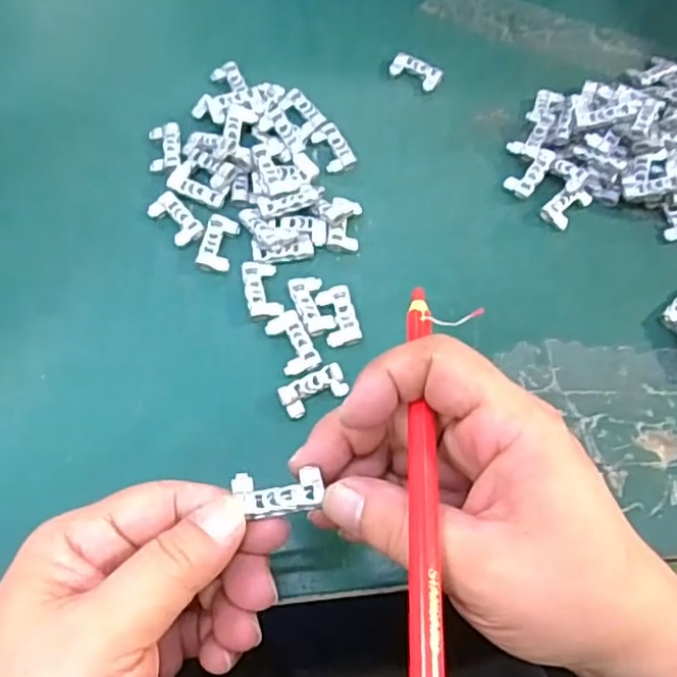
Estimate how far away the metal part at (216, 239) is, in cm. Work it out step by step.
Edge pixels: (226, 217), (210, 270)
Real size ~ 2.8 cm
Apparent size = sqrt((226 - 210)**2 + (270 - 217)**2) = 55 px
Focal length ~ 660 px
Depth = focal length * real size / apparent size = 660 * 2.8 / 55 = 33.6 cm
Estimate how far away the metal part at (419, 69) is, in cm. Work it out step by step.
Edge pixels: (392, 61), (439, 83)
Real size ~ 3.1 cm
Apparent size = sqrt((439 - 392)**2 + (83 - 61)**2) = 52 px
Depth = focal length * real size / apparent size = 660 * 3.1 / 52 = 39.3 cm
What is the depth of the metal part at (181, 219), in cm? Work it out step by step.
Edge pixels: (157, 198), (197, 240)
Real size ~ 3.0 cm
Apparent size = sqrt((197 - 157)**2 + (240 - 198)**2) = 58 px
Depth = focal length * real size / apparent size = 660 * 3.0 / 58 = 34.1 cm
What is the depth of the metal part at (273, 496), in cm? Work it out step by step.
Edge pixels: (232, 493), (324, 485)
Real size ~ 3.0 cm
Apparent size = sqrt((324 - 232)**2 + (493 - 485)**2) = 92 px
Depth = focal length * real size / apparent size = 660 * 3.0 / 92 = 21.5 cm
